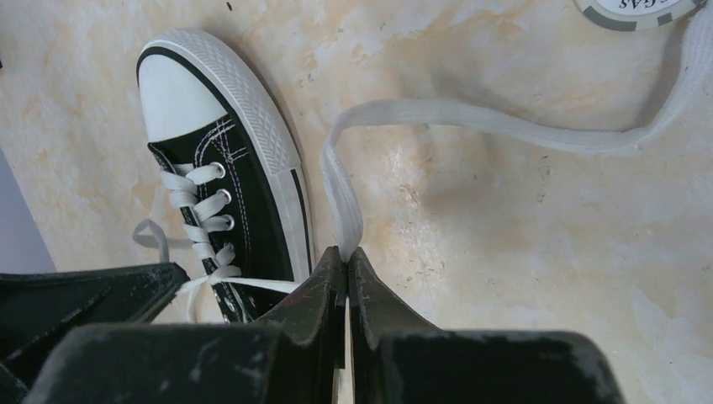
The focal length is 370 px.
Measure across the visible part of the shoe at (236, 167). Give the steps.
True span: about 7.4 cm
Edge pixels: (168, 187), (296, 151)
Apparent span = sqrt((296 - 168)^2 + (187 - 151)^2) = 133 px
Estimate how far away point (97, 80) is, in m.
0.300
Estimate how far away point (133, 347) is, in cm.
3.2
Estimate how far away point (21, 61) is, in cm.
37.1
